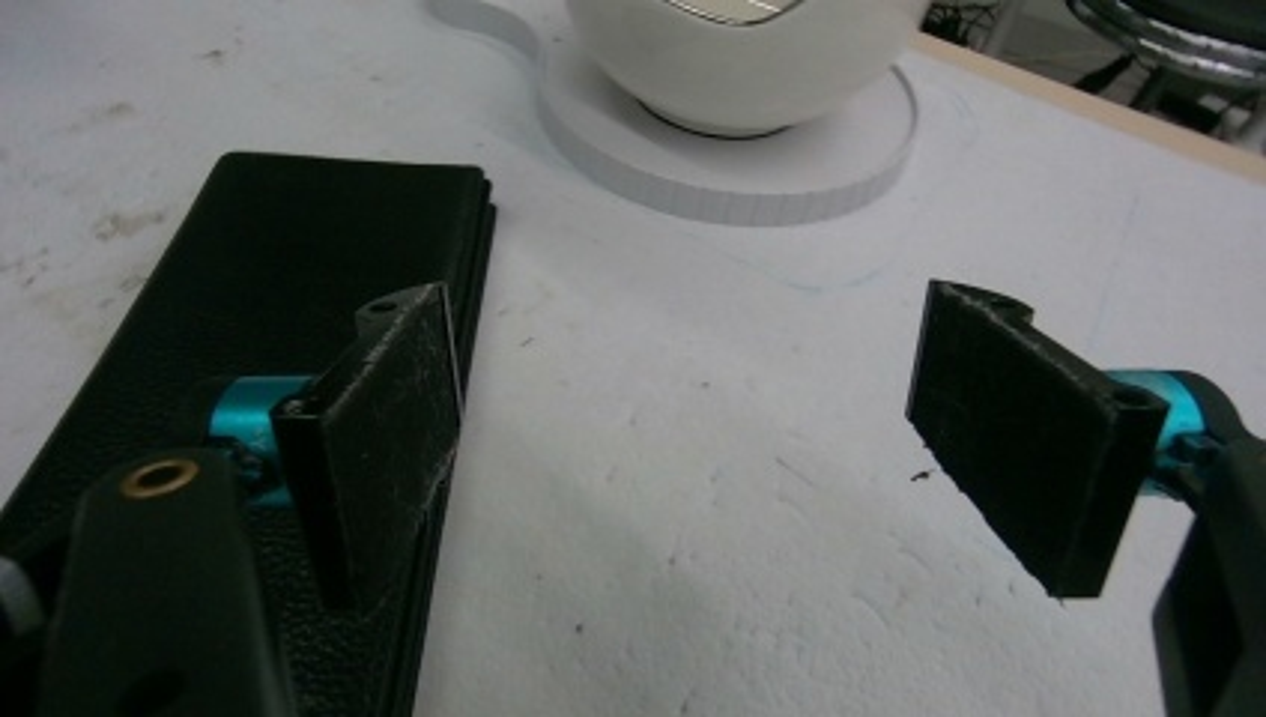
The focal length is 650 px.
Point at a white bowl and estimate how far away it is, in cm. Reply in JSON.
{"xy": [741, 67], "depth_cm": 20.8}
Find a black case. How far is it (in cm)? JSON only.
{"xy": [309, 234], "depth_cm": 19.7}
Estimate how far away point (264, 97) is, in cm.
27.4
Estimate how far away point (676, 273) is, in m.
0.226
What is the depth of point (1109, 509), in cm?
7.6
